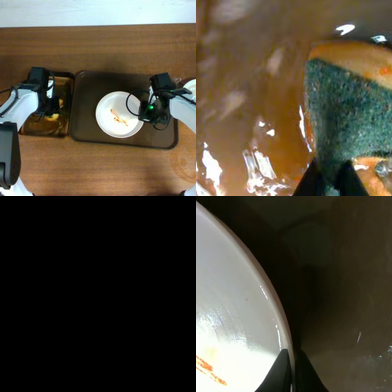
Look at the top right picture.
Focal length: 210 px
- Between the sponge seen at (370, 109) and the spot at pixel (365, 14), how far is it?
- 1.6 inches
- Between the spot at pixel (196, 19) and the spot at pixel (284, 35), how far is it?
- 1.5 inches
- Between the spot at pixel (210, 44) and the spot at pixel (387, 120), how far is it?
- 3.2 inches
- Between the spot at pixel (310, 166) and the spot at pixel (328, 112), how far is it?
- 0.9 inches
- From where this photo was taken, how far away is the sponge seen at (370, 109)?
- 3.1 inches
- distance camera the spot at pixel (328, 112)
- 3.1 inches
- Please tell me the depth of the spot at pixel (310, 166) as seen from the camera.
- 3.3 inches
- How far does the camera sit from the spot at pixel (210, 44)?
- 3.8 inches
